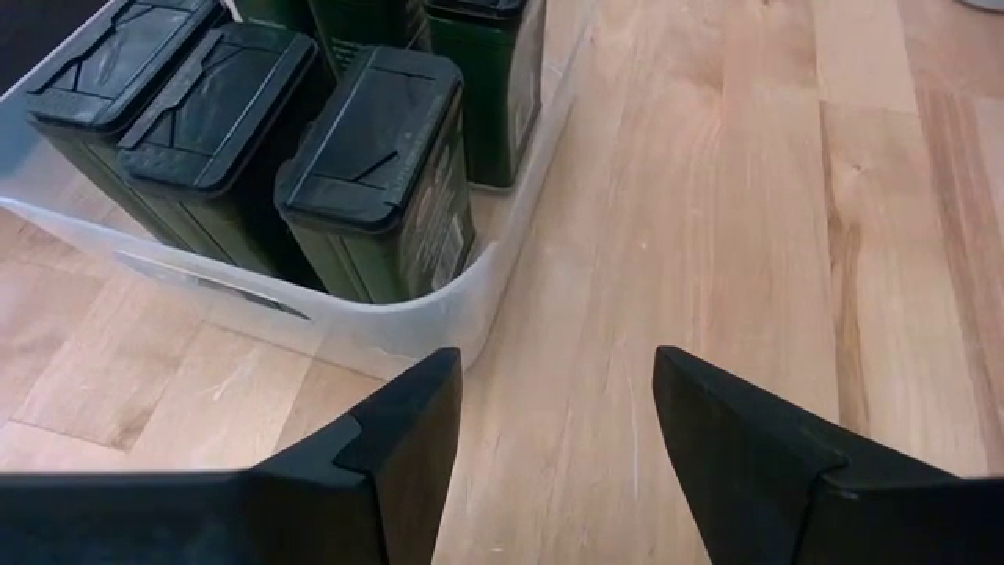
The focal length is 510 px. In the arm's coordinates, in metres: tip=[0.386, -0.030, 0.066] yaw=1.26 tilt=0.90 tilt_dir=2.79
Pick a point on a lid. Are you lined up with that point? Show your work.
Lid: at (347, 181)
Where the gripper would land if lowered straight down: (529, 454)
Offset right in the image ≈ -0.046 m
Offset up in the image ≈ 0.039 m
Image right, in the arm's axes = (cos(yaw), sin(yaw)) = (cos(1.26), sin(1.26)) = (0.306, 0.952)
Image up, in the arm's axes = (-sin(yaw), cos(yaw)) = (-0.952, 0.306)
Move = offset right × image right + offset up × image up = -0.046 × (0.306, 0.952) + 0.039 × (-0.952, 0.306) = (-0.051, -0.032) m
New position = tip + move = (0.386, -0.030) + (-0.051, -0.032) = (0.335, -0.062) m
Length of the move = √((-0.051)² + (-0.032)²) = 0.060 m
Lined up (within 0.02 m)? 0.060 ≥ 0.02, so no
